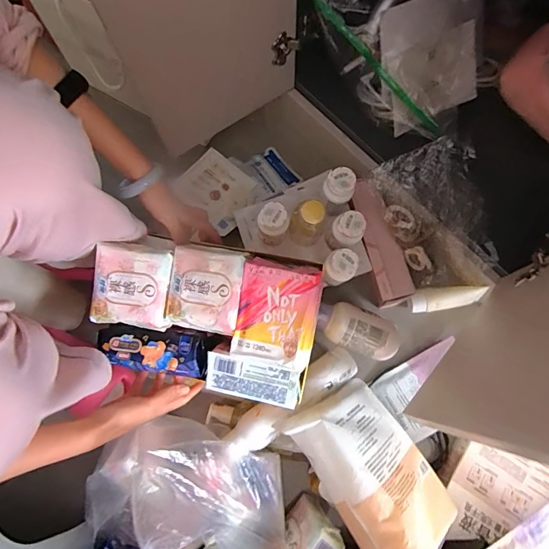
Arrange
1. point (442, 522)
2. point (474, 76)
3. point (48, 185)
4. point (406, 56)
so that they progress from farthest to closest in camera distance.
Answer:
point (474, 76)
point (406, 56)
point (442, 522)
point (48, 185)

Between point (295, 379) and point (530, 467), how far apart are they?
41.9 cm

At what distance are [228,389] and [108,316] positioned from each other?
0.606ft

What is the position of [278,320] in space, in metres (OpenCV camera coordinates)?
(0.005, 0.057, 0.456)

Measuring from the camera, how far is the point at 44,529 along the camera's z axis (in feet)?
1.686

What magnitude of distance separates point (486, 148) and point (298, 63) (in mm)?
417

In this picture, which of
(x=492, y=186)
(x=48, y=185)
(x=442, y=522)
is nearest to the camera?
(x=48, y=185)

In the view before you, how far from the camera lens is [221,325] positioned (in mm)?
466

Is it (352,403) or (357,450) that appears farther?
(352,403)

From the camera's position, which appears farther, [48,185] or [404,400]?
[404,400]

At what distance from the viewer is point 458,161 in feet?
1.931

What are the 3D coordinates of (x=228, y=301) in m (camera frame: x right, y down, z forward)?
(-0.058, 0.034, 0.460)

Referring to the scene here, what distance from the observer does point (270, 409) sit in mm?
568

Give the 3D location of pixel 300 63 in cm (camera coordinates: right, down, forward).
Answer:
(5.0, -40.8, 71.1)

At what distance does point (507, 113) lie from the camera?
2.310ft

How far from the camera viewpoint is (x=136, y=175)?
47.7cm

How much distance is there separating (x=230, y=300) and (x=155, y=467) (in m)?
0.213

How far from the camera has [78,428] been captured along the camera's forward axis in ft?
1.466

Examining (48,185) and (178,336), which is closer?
(48,185)

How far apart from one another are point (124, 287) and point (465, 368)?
0.568 m

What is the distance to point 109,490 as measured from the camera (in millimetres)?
523

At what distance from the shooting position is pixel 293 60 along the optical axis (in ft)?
2.285

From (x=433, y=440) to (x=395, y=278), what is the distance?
0.284m
